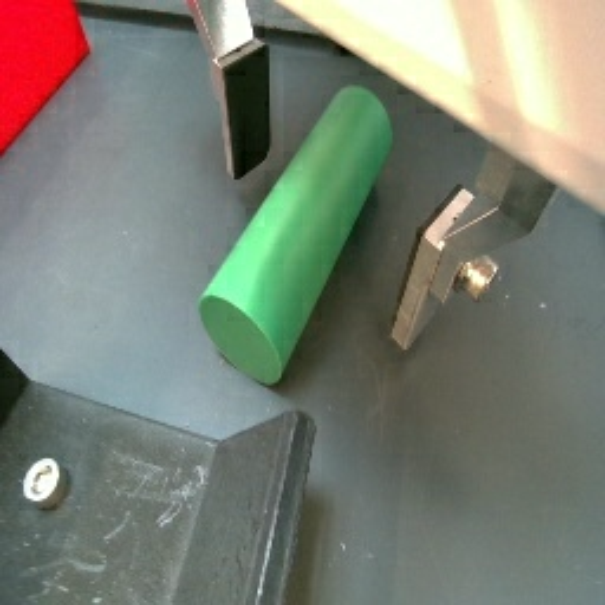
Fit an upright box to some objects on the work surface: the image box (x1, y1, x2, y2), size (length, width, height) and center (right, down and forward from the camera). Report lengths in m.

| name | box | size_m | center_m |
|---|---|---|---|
| green cylinder | [199, 87, 392, 385] | [0.099, 0.029, 0.032] | [0.004, -0.022, 0.145] |

